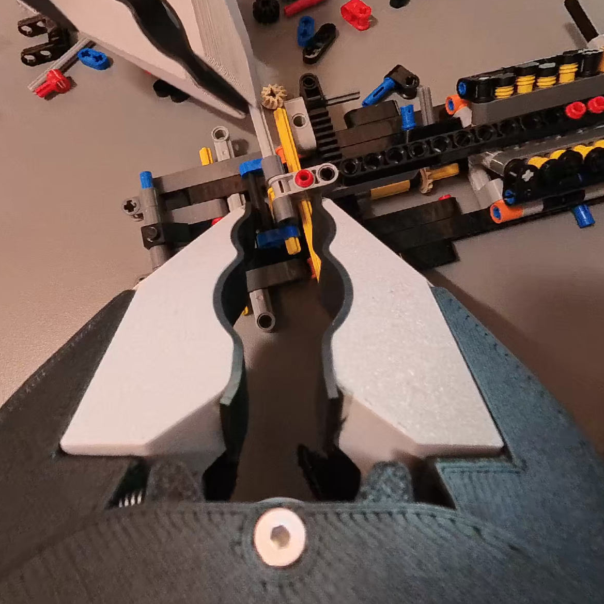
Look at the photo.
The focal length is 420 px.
the surface at (224, 45) vs the surface at (545, 553) closest = The surface at (545, 553).
depth to the surface at (216, 404) = 7.1 cm.
the surface at (505, 83) distance to camera = 14.6 cm.
the surface at (429, 154) depth value = 14.7 cm.
estimated 3D distance, the surface at (429, 154) to the surface at (545, 553) = 12.5 cm.
the surface at (413, 344) distance to camera = 8.3 cm.
camera-to-surface at (516, 89) distance = 15.0 cm.
spatial distance the surface at (216, 404) to the surface at (516, 89) = 15.7 cm.
